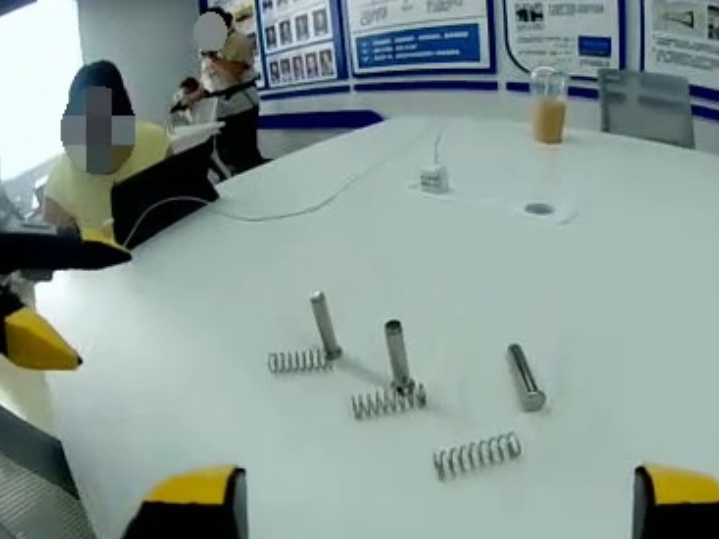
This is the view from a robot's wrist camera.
### I want to know how far the point at 430,355 is from the point at 175,67. Report lengths in inches. No need to be exact. Format: JSON
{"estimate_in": 195}

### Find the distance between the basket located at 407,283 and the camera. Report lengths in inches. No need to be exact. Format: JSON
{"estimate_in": null}

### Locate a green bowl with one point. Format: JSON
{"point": null}

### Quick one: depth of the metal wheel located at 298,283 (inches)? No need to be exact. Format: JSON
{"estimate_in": null}

### Which one is closer to the lens, the point at 347,81 or the upright pins located at 398,353, in this image? Format: JSON
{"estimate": "upright pins located at 398,353"}

### Could you work out the distance between the point at 580,398 and the point at 437,63 (inches)? No need to be exact. Format: JSON
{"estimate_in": 101}

